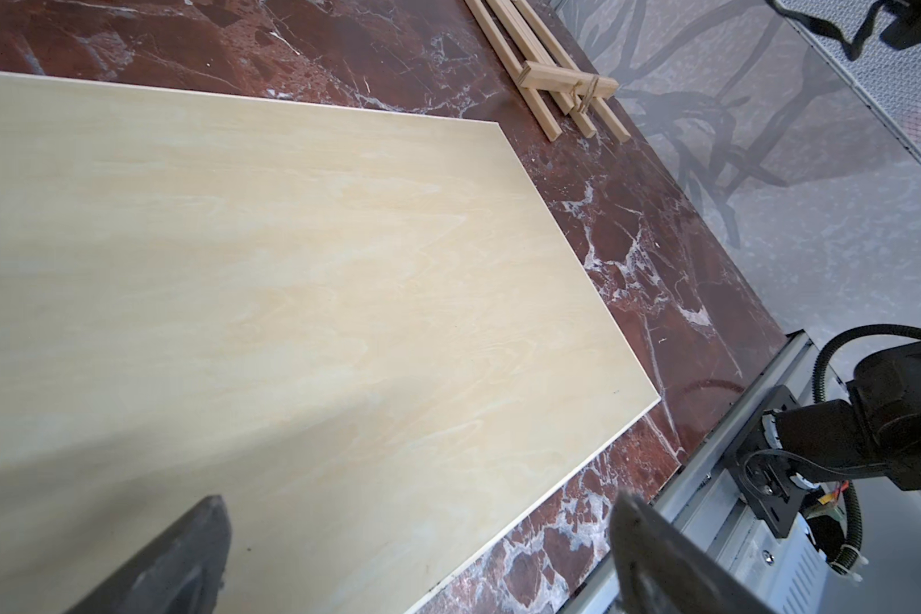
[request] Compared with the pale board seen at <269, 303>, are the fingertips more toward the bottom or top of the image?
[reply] Bottom.
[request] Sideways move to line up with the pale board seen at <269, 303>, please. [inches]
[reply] Left: 3.1 in.
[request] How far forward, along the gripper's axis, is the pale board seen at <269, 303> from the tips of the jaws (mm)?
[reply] 119 mm.
